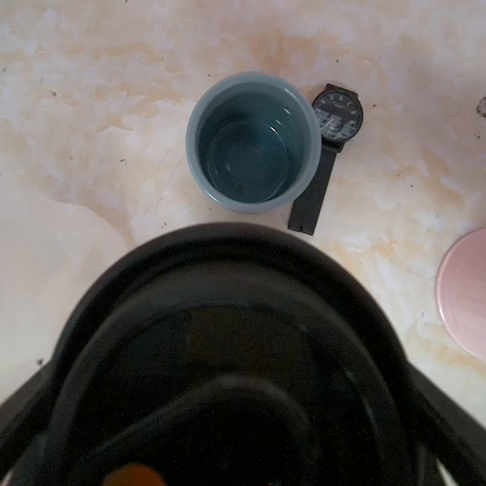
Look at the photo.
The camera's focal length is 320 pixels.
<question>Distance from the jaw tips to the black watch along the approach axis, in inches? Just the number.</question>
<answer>7.2</answer>
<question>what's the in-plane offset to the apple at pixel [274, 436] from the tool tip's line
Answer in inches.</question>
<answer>No apple in view.</answer>
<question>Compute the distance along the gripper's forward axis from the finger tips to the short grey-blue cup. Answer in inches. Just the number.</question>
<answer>6.8</answer>
